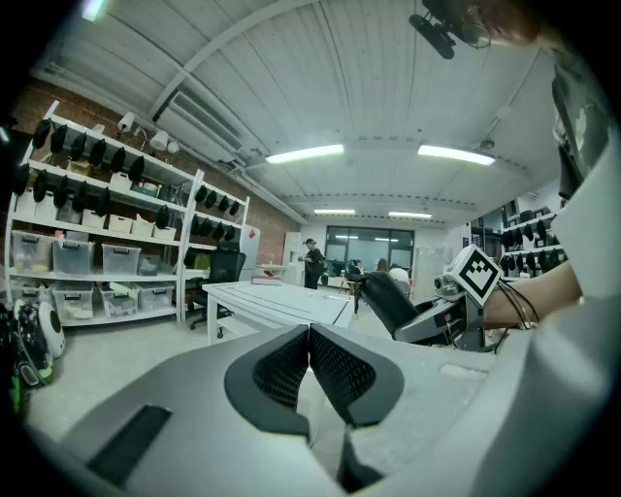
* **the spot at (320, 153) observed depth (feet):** 6
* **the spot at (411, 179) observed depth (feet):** 8
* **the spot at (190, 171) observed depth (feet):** 6
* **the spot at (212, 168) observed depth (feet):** 8
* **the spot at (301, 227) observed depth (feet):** 18
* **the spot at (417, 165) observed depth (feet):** 7
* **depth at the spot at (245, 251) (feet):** 8
